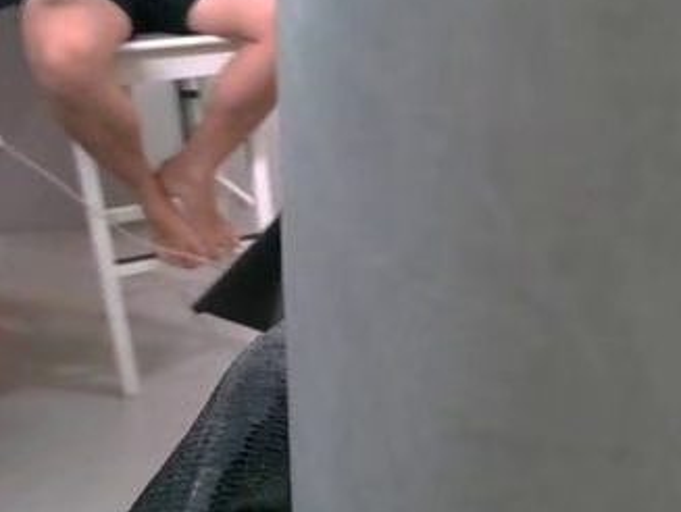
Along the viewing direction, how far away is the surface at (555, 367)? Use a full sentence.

In camera coordinates, the surface at (555, 367) has a depth of 2.1 inches.

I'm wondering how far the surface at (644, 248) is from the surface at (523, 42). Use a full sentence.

The actual distance between the surface at (523, 42) and the surface at (644, 248) is close to 0.6 inches.

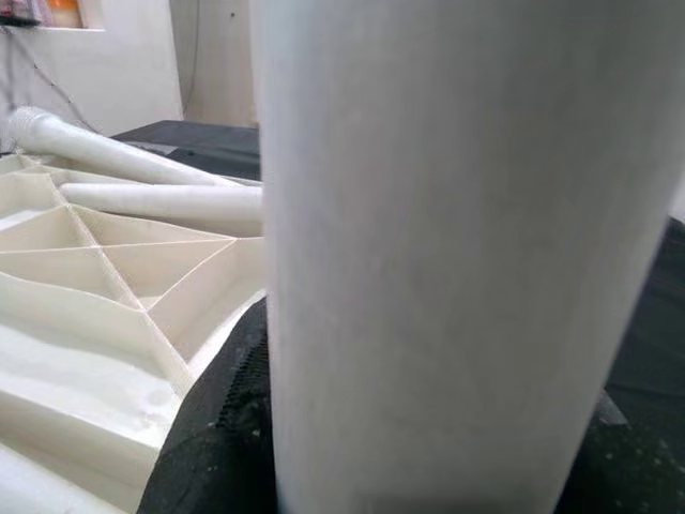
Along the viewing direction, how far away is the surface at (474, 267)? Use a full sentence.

In camera coordinates, the surface at (474, 267) has a depth of 2.0 inches.

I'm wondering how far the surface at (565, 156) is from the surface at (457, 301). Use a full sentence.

The actual distance between the surface at (457, 301) and the surface at (565, 156) is close to 0.8 inches.

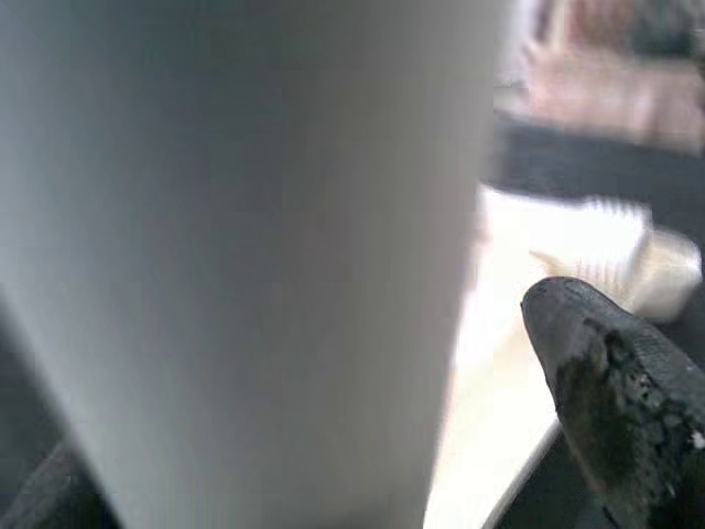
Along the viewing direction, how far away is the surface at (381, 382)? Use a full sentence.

In camera coordinates, the surface at (381, 382) has a depth of 2.5 inches.

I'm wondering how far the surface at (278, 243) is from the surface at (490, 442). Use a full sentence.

The actual distance between the surface at (490, 442) and the surface at (278, 243) is close to 7.5 inches.

